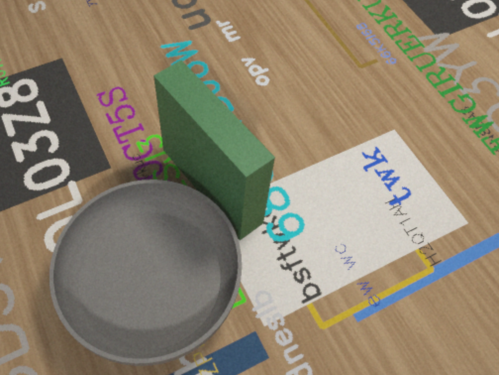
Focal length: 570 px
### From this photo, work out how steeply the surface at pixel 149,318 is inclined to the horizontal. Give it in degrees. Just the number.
0

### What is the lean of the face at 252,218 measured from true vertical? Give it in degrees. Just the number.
0

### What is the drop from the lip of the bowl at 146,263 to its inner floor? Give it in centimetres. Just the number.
2.3

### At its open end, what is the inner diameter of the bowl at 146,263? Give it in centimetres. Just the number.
10.7

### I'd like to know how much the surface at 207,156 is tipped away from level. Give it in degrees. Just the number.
90

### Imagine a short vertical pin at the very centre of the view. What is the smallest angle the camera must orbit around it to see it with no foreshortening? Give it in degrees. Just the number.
61

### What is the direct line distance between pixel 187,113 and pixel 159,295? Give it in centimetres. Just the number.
11.2

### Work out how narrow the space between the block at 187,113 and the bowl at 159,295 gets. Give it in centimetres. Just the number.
0.6

